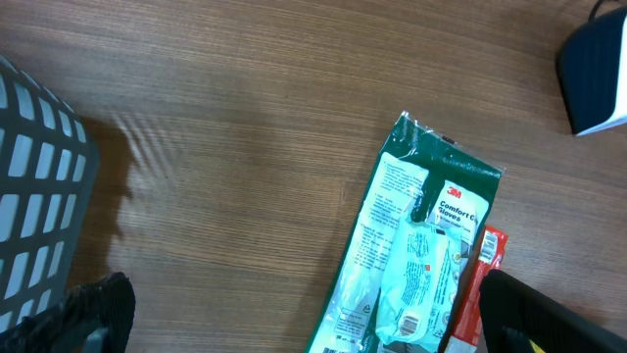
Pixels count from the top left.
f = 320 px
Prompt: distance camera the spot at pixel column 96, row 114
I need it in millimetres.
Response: ~297 mm

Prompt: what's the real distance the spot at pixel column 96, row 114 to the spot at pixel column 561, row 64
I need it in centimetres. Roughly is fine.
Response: ~50 cm

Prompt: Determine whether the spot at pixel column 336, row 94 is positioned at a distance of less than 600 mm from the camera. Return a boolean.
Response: true

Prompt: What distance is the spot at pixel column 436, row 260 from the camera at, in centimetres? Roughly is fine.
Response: ~29 cm

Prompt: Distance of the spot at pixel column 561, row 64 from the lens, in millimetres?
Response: ~365 mm

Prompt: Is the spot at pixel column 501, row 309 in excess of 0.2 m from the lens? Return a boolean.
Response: false

